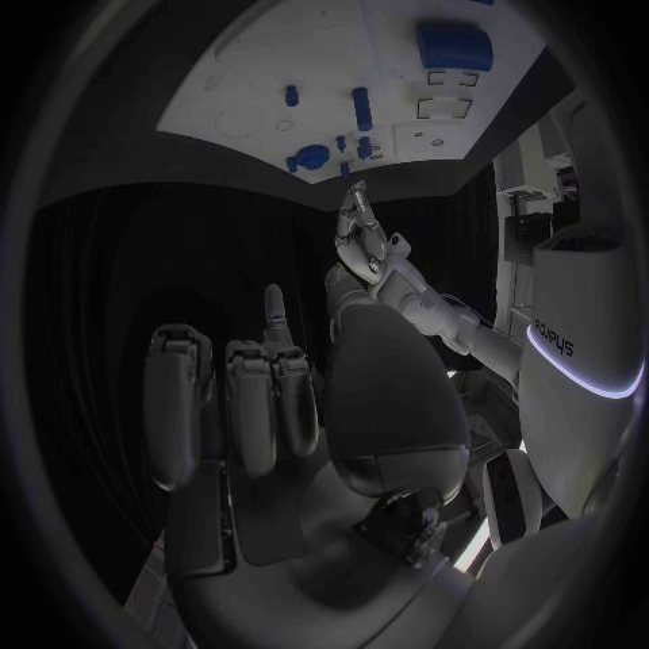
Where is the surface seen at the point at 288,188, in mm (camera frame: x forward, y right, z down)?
(436, -84, -291)

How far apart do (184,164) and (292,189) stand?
12.08 inches

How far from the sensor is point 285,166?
1.027ft

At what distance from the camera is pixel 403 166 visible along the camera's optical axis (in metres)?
0.349

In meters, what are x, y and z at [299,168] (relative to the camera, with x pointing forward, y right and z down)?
(0.332, -0.043, -0.264)

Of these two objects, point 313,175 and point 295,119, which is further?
point 313,175

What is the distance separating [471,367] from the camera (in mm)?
1191

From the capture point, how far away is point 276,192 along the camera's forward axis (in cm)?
44.6

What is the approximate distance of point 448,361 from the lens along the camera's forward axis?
1.233 m

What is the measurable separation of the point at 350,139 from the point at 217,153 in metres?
0.217

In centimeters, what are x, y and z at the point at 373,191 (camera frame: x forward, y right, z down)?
(54.3, 18.3, -36.1)

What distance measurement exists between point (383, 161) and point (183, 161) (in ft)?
1.246

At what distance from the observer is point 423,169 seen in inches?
13.92

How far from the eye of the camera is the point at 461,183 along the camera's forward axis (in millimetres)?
399

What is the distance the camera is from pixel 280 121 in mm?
178

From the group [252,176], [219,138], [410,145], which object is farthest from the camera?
[252,176]

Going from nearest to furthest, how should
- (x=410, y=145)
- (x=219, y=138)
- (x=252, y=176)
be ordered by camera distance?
(x=219, y=138) → (x=410, y=145) → (x=252, y=176)

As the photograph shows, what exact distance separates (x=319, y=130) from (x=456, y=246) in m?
1.173

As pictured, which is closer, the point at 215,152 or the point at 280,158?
the point at 215,152

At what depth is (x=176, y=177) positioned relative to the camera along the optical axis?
0.220 meters

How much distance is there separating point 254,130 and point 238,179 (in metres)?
0.162

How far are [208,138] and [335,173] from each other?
0.975 feet

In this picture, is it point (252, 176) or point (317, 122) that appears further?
point (252, 176)
